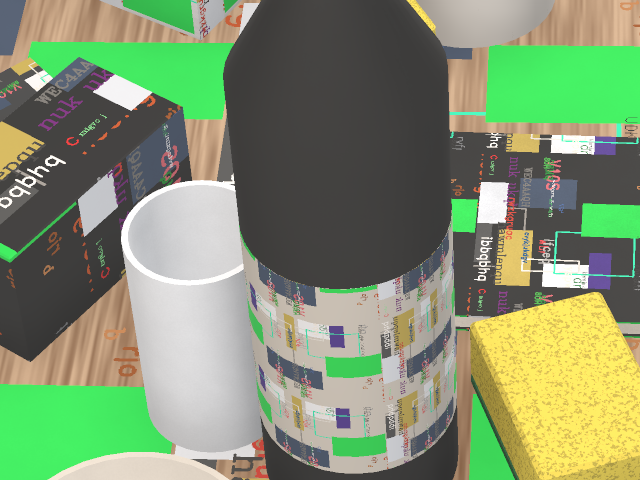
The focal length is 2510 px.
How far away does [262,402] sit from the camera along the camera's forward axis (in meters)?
1.094

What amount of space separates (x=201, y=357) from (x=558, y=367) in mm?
160

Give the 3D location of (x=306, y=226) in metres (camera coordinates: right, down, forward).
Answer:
(-0.005, -0.005, 0.982)

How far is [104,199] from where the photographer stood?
1.190 meters

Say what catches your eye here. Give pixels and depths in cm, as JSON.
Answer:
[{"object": "mug", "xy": [193, 316], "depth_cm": 108.6}]

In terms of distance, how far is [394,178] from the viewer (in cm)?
96.8

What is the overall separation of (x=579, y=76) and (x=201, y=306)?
1.060 feet

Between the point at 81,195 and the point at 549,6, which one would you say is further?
the point at 549,6

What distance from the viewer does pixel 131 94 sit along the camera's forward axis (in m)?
1.220

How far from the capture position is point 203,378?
1.114 m

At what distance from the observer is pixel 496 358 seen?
44.36 inches

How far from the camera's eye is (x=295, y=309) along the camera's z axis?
3.344 feet

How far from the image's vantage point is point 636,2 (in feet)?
4.456

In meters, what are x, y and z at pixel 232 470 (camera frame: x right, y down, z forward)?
(-0.040, 0.105, 1.142)

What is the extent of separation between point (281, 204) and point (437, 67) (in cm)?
8.1

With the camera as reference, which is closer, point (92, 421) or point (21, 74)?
point (92, 421)

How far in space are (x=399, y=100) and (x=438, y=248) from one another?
89 mm
